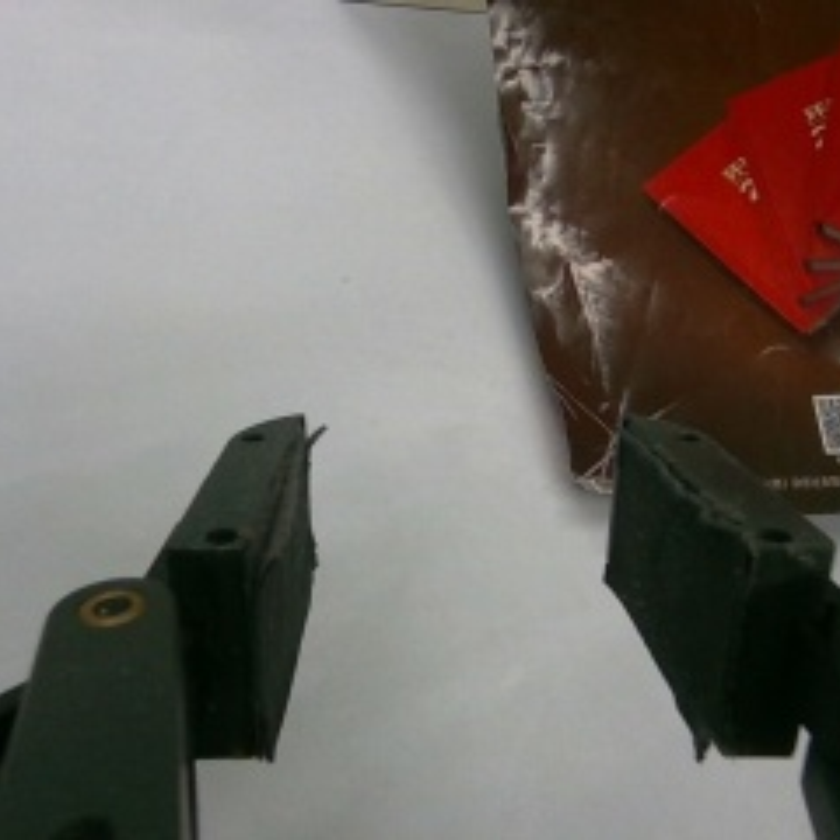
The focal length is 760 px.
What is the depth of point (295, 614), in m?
0.089
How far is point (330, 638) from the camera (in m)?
0.141
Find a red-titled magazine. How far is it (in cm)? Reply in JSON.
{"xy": [705, 187], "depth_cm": 20.2}
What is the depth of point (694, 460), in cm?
9.1
